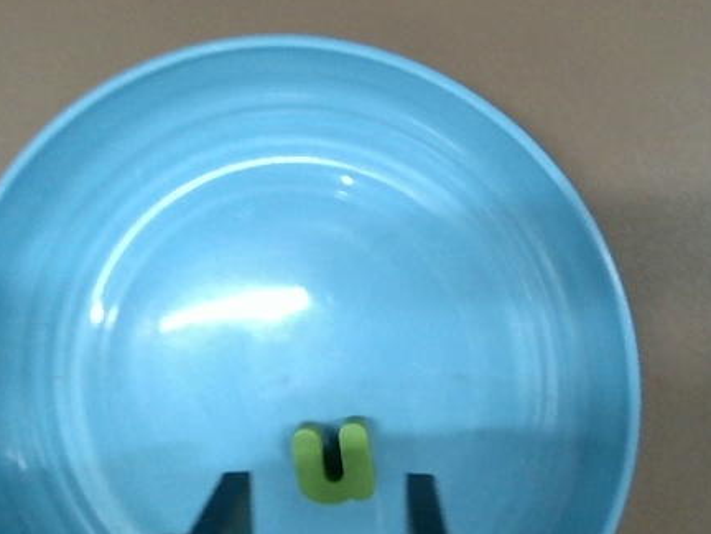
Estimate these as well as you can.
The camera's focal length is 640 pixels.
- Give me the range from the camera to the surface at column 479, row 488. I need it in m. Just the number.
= 0.191
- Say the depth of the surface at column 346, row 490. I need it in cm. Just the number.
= 18.8
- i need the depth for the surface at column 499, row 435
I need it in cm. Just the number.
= 19.1
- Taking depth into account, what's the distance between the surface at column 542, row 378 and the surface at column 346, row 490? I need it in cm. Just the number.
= 6.7
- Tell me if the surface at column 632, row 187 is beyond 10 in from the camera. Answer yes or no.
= no
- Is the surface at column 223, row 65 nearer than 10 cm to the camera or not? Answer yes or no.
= no
